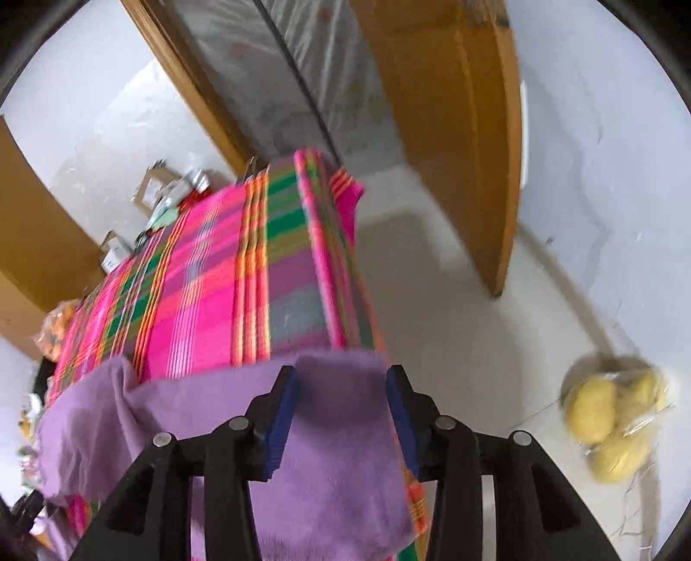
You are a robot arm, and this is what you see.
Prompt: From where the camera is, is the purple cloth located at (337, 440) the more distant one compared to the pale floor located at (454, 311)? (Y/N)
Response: N

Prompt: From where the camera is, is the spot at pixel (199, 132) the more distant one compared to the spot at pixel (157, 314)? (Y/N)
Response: Y

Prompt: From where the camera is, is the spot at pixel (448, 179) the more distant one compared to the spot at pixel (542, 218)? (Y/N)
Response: Y

